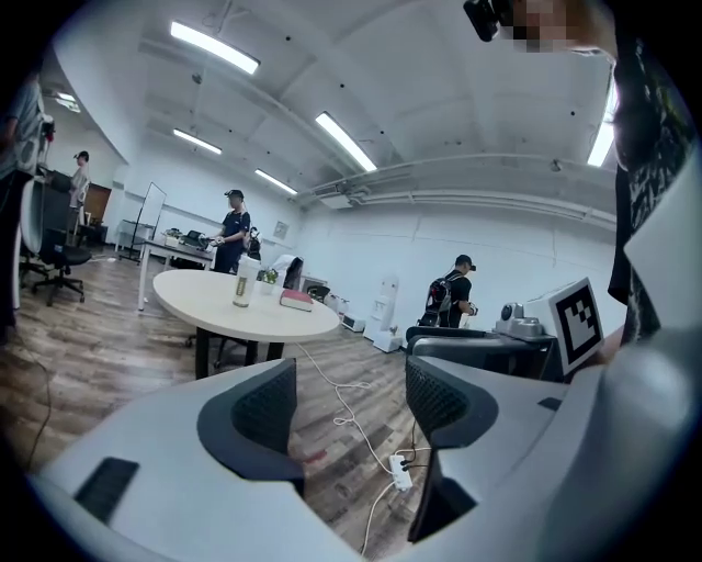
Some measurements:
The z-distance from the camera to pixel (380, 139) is 265.9 centimeters.
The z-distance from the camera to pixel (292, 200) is 551.3 centimeters.
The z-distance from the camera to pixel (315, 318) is 80.0 centimeters.
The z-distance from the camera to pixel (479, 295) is 230.2 centimeters.
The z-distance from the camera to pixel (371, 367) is 201.7 centimeters.
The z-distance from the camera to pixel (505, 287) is 207.4 centimeters.
